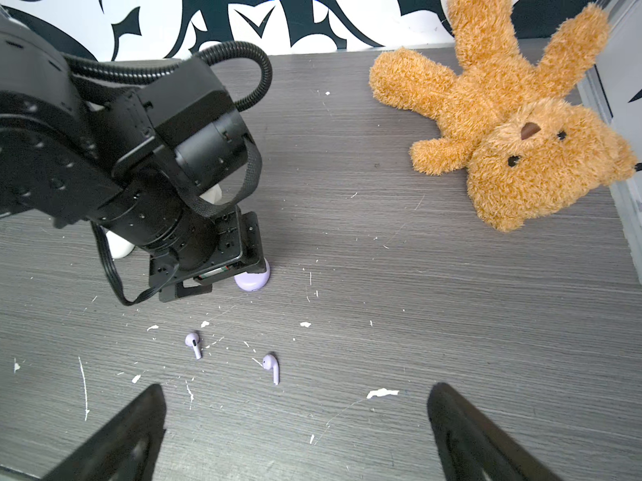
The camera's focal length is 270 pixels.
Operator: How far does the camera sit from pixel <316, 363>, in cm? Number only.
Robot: 32.2
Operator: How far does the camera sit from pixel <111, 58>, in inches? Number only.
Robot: 25.1
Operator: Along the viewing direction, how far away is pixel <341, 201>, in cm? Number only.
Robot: 40.7
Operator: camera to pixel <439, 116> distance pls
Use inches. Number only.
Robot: 16.1
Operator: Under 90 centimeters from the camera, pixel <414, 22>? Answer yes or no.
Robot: Yes
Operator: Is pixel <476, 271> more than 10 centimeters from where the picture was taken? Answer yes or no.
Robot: Yes
